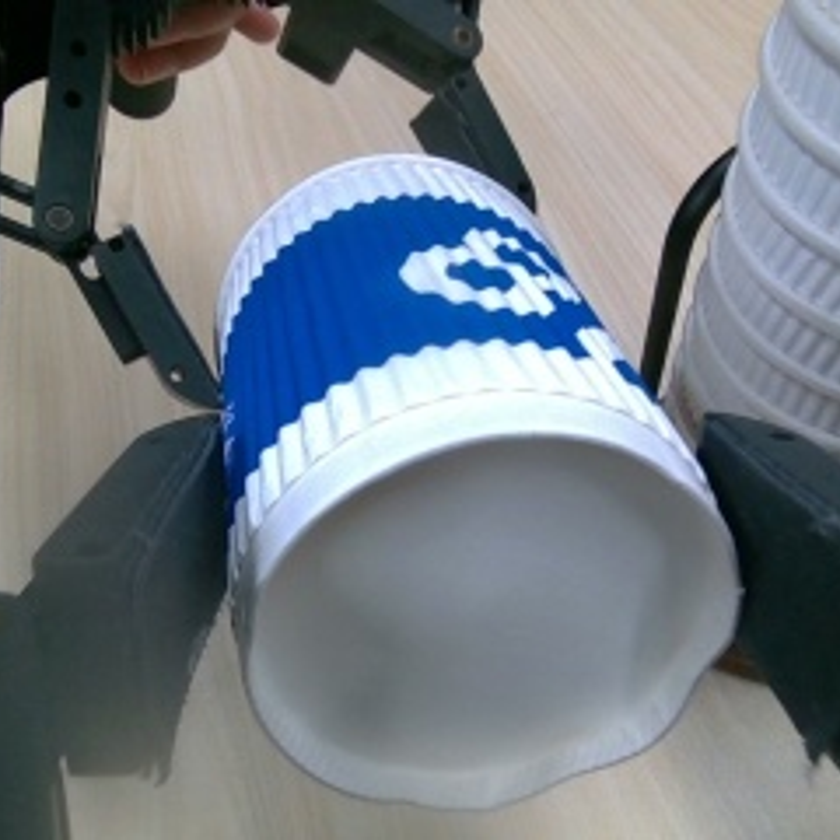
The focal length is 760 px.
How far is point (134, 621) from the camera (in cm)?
6.7
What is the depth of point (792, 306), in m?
0.14
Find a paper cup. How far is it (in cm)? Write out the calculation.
Pixel: (488, 568)
Endpoints: (234, 557), (649, 397)
Size in pixels = √((649 - 234)² + (557 - 397)²) = 445 px
Actual size ≈ 4.5 cm
Depth = focal length × actual size / size in pixels = 760 × 4.5 / 445 = 7.7 cm
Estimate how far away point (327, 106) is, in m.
0.43
